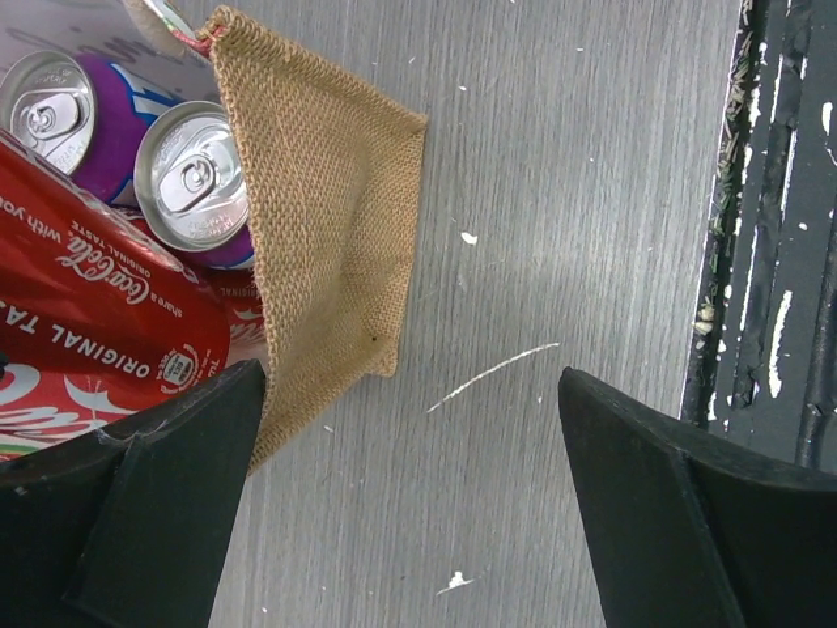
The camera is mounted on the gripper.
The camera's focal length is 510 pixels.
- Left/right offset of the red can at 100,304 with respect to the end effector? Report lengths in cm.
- left 8.7 cm
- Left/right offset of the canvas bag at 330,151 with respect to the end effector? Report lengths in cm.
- left 3.2 cm
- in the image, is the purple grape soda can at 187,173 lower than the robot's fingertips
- no
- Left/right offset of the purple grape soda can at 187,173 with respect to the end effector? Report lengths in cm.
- left 8.1 cm
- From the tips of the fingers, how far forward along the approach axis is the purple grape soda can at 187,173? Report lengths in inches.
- 2.9 in
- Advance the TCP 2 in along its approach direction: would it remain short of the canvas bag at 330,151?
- yes
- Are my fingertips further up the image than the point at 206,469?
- yes
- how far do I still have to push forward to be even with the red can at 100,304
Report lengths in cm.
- 1.1 cm
